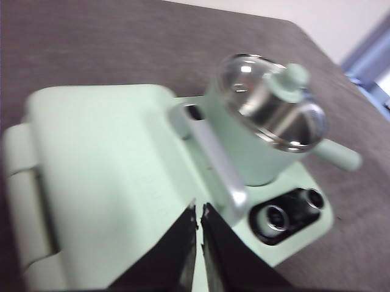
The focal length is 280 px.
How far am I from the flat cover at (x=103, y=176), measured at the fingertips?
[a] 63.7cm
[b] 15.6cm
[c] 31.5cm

b

